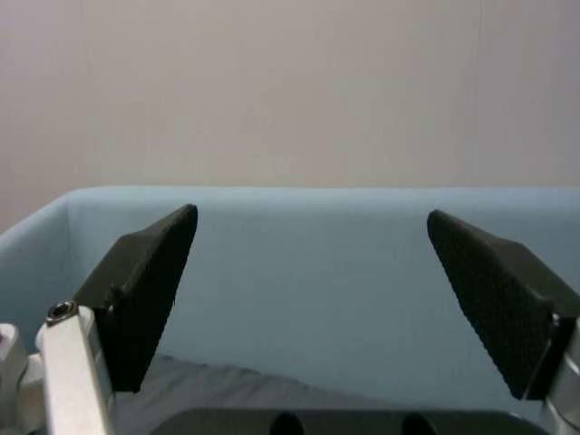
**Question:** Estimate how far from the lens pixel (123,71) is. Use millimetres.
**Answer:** 931

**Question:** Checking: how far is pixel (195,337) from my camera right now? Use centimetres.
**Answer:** 88.5

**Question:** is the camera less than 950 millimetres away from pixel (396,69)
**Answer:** Yes

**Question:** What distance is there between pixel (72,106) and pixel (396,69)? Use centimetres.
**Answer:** 105.8

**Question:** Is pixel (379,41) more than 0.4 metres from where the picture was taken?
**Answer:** Yes

